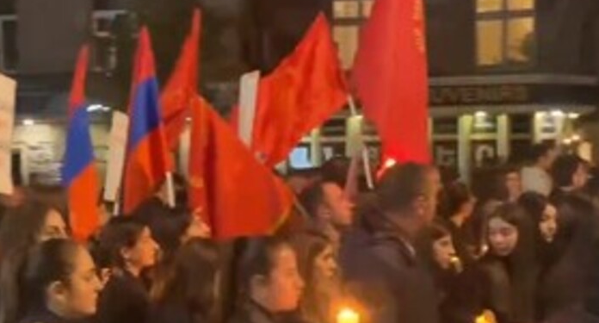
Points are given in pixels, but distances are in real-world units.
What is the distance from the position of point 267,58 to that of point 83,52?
19054 mm

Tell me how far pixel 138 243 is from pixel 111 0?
75.8 ft

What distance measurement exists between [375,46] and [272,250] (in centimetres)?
261

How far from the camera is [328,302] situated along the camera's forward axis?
6.06m

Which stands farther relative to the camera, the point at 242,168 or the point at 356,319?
the point at 242,168

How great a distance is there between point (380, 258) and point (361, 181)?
490 cm

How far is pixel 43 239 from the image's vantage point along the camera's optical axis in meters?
5.95

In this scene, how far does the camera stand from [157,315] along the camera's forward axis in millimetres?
6422

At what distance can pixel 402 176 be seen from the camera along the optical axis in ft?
21.1

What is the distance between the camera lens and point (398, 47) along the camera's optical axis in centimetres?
815

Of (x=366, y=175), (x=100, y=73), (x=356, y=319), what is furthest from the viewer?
(x=100, y=73)

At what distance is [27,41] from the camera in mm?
30157

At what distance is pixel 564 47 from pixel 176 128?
19.2 meters

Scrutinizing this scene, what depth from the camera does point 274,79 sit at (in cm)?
989

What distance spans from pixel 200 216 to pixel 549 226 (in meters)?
1.62

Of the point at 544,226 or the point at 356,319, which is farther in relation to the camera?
the point at 544,226

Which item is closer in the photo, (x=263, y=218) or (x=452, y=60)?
(x=263, y=218)

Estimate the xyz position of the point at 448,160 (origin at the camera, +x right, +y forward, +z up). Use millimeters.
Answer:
(2575, 30258, 14)

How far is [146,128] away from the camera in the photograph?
8998 mm

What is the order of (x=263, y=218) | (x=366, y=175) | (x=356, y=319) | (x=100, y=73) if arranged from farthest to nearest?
(x=100, y=73) > (x=366, y=175) > (x=263, y=218) > (x=356, y=319)

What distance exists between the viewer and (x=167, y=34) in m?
27.4

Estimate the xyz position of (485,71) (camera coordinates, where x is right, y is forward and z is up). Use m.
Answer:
(3.19, 30.13, 1.53)

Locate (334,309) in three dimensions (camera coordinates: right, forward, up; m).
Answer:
(0.12, 6.05, -0.51)
